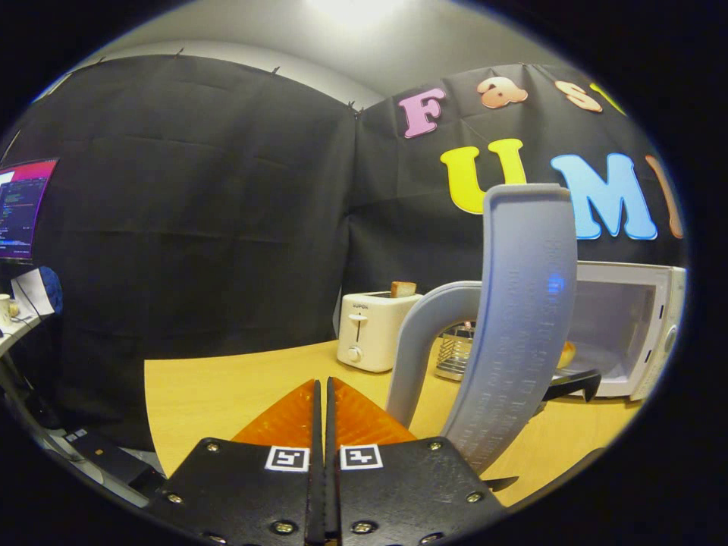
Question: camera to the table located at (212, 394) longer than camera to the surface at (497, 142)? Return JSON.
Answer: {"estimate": false}

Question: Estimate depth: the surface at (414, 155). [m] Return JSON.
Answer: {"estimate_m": 0.876}

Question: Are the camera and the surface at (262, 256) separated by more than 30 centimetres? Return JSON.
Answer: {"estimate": true}

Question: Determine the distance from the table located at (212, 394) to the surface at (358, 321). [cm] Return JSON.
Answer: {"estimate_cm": 28.2}

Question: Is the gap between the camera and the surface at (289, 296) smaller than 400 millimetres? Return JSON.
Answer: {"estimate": false}

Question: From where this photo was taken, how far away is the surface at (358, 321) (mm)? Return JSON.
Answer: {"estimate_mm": 438}

